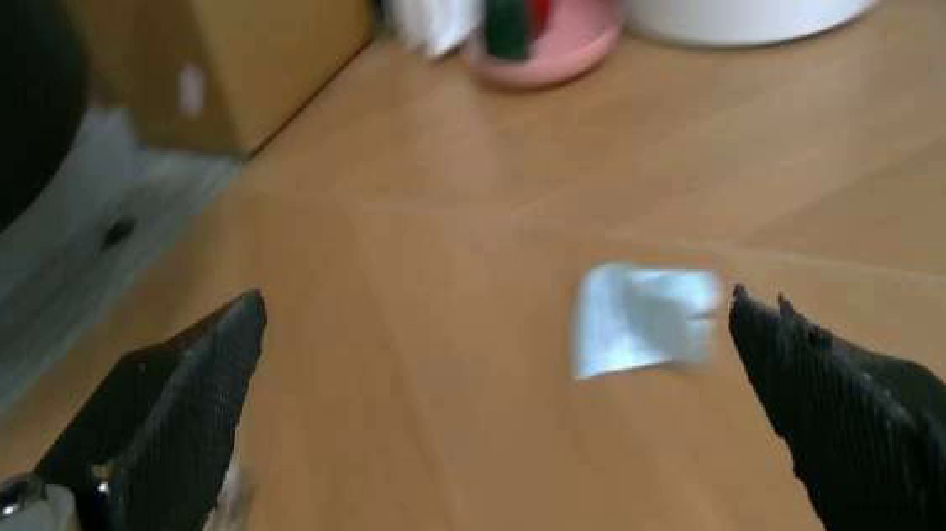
> Can you tell how far the pale folded scrap is from the camera?
~410mm
> I'm about to grab the pale folded scrap. How wide is it?
~103mm
